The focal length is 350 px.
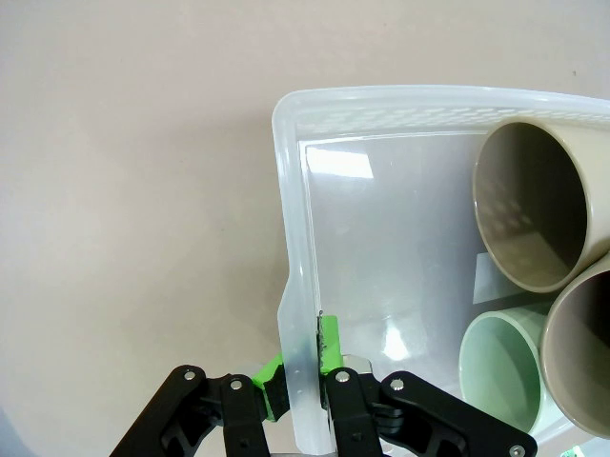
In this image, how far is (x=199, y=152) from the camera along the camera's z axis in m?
0.215

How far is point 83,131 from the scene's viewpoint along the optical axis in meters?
0.213

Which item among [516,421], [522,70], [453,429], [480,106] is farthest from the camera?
[522,70]

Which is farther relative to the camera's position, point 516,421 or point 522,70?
point 522,70

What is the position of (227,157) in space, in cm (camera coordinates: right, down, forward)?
(-5.0, -4.9, 21.5)

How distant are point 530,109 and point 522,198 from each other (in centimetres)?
6.0

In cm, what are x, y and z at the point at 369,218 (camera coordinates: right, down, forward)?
(3.7, -0.9, 19.5)

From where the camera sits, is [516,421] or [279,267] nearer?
[516,421]

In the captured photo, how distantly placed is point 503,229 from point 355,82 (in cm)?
12.5

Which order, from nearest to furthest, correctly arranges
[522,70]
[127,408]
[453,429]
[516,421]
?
[453,429]
[516,421]
[522,70]
[127,408]

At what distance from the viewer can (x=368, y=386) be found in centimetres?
10.3

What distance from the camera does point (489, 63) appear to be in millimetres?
190

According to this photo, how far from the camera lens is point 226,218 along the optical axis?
0.736 ft

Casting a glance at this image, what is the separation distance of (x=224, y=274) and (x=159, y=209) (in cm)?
6.4

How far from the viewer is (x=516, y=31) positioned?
182mm

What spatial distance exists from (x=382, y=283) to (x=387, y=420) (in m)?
0.114

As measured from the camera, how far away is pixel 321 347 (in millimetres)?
130

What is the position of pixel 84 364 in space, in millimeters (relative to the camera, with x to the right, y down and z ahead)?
(-208, 123, 263)

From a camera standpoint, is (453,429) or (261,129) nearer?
(453,429)

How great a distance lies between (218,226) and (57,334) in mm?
206

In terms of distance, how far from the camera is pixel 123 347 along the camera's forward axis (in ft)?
0.835

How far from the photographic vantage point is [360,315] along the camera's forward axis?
0.679ft

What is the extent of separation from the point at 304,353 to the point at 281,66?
16.8 cm
